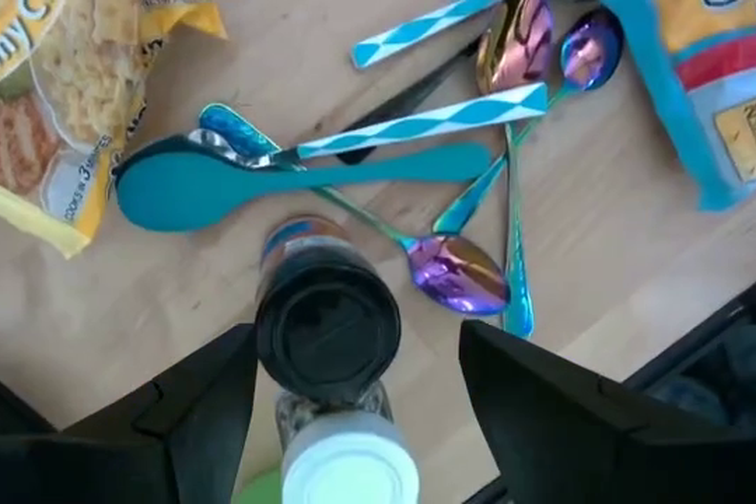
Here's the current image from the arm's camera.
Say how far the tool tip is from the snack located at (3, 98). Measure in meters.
~0.154 m
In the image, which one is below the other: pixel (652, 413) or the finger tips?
pixel (652, 413)
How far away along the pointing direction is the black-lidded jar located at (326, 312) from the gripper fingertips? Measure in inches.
~0.9 in
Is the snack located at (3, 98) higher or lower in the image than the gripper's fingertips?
higher
